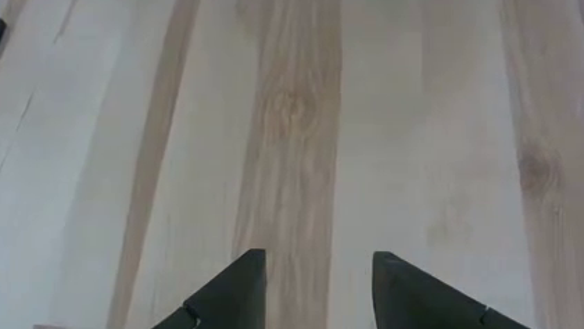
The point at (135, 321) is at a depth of 199mm.
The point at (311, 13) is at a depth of 274mm.
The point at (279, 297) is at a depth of 200mm.
